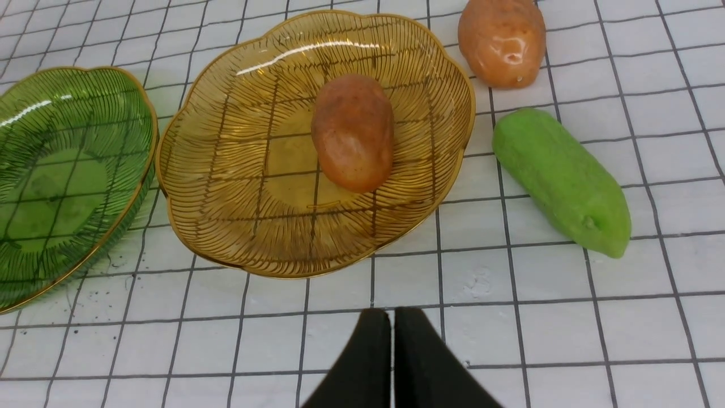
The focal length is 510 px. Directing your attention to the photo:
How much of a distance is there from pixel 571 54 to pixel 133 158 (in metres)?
0.40

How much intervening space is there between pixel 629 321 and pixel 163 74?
46.9cm

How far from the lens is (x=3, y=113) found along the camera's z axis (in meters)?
0.50

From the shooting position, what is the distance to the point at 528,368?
316 mm

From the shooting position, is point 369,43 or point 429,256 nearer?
point 429,256

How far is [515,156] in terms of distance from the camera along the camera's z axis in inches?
13.87

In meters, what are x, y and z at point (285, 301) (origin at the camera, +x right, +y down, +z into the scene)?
(-0.064, 0.064, 0.373)

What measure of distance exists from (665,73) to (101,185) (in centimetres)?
48.3

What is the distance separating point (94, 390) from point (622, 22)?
504 mm

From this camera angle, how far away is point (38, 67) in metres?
0.57

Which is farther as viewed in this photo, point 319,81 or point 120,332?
point 319,81

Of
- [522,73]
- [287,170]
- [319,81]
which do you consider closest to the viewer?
[522,73]

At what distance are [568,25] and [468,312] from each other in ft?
0.89

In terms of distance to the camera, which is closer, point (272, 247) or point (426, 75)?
point (272, 247)

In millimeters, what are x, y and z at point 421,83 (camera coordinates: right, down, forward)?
(41, -110, 436)

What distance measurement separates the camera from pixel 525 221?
0.36 metres

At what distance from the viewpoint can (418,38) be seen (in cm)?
42.3

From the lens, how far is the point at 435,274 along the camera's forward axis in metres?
0.36

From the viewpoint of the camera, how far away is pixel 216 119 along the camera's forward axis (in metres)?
0.46

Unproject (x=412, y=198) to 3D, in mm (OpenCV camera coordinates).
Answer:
(29, -11, 388)

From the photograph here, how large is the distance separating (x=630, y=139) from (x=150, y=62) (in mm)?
458

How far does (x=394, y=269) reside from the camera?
1.202 ft

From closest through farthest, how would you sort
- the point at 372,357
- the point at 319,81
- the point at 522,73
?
the point at 372,357 < the point at 522,73 < the point at 319,81
